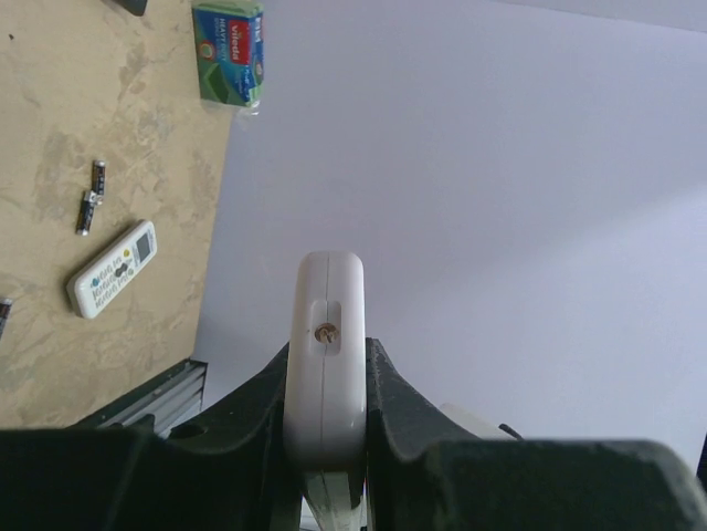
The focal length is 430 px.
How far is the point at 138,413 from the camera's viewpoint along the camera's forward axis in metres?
0.589

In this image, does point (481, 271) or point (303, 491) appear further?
point (481, 271)

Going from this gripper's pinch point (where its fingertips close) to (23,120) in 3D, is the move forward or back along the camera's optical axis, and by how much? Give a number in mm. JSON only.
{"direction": "forward", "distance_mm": 181}

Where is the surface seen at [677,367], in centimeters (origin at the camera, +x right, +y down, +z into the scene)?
(56.1, 17.5, 75.3)

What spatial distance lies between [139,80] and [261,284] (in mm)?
407

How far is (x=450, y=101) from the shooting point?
0.761 meters

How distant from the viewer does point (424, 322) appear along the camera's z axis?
776mm

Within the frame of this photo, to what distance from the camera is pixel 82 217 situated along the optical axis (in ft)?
1.337

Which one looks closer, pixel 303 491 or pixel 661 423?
pixel 303 491

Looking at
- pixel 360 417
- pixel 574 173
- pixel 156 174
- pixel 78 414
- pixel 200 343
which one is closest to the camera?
pixel 360 417

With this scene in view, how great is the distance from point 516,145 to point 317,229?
1.255ft

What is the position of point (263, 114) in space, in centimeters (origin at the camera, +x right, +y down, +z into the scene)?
(-17.5, -27.8, 77.5)

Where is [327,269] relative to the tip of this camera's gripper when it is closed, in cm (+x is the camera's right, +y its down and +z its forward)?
(0.0, -2.4, -4.2)

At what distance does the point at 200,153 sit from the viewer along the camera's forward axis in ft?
2.102

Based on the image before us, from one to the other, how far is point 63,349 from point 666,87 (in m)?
0.967

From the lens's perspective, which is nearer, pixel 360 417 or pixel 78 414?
pixel 360 417

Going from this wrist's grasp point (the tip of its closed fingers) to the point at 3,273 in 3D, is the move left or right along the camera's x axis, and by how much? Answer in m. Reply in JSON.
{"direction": "left", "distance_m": 0.274}

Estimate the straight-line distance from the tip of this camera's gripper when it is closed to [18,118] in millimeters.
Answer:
338

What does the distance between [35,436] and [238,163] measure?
798mm

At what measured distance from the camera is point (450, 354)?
2.546 feet

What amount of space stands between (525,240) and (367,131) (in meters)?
0.341

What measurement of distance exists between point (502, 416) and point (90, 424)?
64.1 cm

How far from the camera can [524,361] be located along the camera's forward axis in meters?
0.768

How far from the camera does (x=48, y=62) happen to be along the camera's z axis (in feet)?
1.121

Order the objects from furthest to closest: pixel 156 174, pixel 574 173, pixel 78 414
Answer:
pixel 574 173 → pixel 156 174 → pixel 78 414

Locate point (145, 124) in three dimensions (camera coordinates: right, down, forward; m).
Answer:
(-0.246, -0.165, 0.488)

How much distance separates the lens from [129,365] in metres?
0.555
